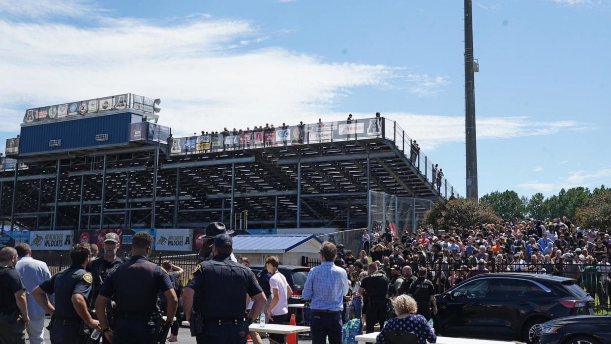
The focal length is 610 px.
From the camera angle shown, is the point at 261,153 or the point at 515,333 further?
the point at 261,153

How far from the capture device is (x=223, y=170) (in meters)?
43.2

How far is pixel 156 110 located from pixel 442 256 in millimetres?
31000

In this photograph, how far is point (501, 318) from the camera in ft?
39.4

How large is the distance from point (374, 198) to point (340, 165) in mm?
10523

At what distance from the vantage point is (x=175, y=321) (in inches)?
453

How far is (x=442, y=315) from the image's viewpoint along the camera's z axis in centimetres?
1275

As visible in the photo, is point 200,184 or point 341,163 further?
point 200,184

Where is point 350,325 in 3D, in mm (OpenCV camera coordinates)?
(707, 2404, 9633)

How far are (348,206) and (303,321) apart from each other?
95.1 ft

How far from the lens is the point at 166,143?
136 feet

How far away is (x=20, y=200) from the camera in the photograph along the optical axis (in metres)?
55.8

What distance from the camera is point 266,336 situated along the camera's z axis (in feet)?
29.4

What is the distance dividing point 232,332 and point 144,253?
1.20 m

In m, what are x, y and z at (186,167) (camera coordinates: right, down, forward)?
(-8.11, -0.33, 41.69)

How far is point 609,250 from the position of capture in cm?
1670

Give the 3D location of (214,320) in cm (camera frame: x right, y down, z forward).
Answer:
(-82, 133, 549)

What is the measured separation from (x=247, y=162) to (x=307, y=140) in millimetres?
6968

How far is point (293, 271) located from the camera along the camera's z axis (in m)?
14.5

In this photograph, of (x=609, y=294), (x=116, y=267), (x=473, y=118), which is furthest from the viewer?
(x=473, y=118)

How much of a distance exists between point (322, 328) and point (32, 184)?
52808 mm

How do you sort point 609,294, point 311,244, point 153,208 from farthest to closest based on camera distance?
1. point 153,208
2. point 311,244
3. point 609,294

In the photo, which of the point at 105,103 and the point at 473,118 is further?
the point at 105,103
